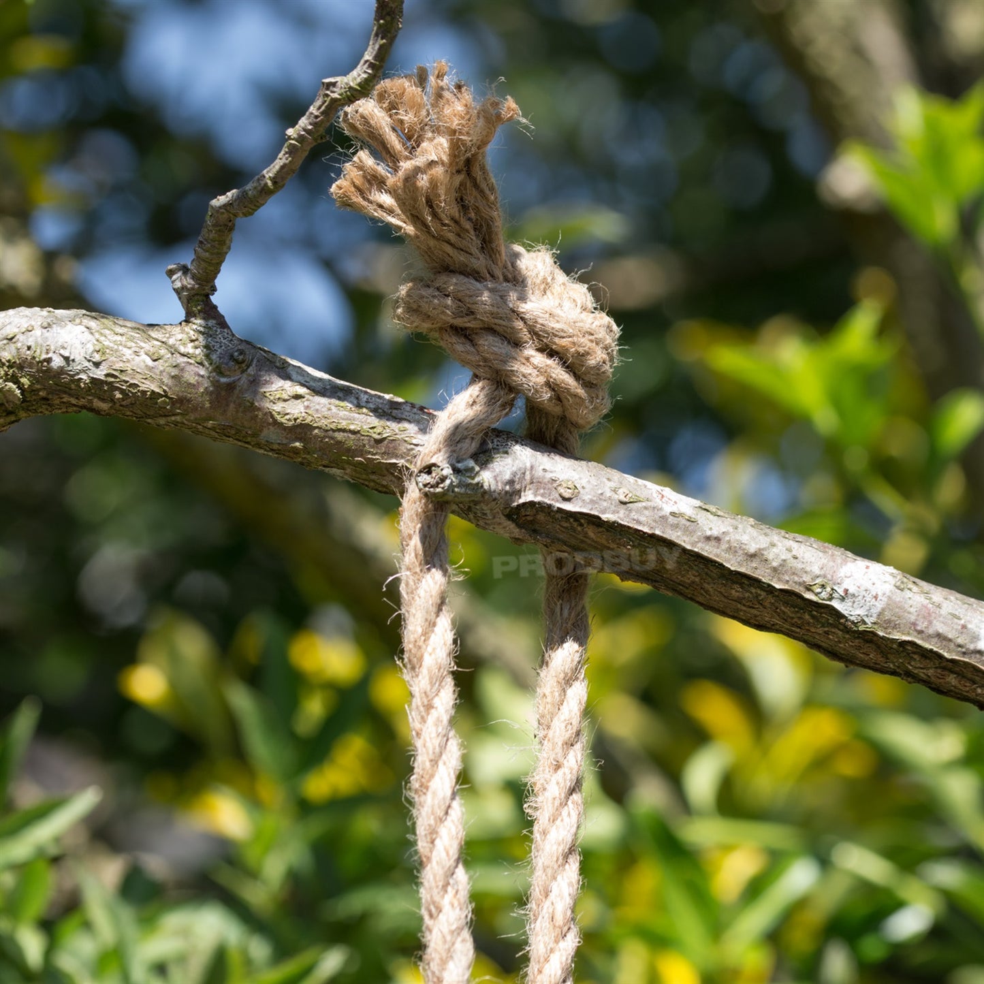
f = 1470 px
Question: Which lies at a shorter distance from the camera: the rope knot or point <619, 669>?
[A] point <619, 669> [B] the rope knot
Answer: B

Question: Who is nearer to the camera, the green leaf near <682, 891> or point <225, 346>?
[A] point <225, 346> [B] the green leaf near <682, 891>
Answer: A

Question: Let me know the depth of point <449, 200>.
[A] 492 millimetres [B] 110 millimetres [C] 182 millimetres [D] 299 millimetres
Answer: D

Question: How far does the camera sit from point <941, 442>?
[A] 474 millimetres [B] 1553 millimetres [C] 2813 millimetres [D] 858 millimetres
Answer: A

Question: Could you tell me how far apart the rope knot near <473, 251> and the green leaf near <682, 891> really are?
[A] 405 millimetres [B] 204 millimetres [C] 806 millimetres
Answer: B

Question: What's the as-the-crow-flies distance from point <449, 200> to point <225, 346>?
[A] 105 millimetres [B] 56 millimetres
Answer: B

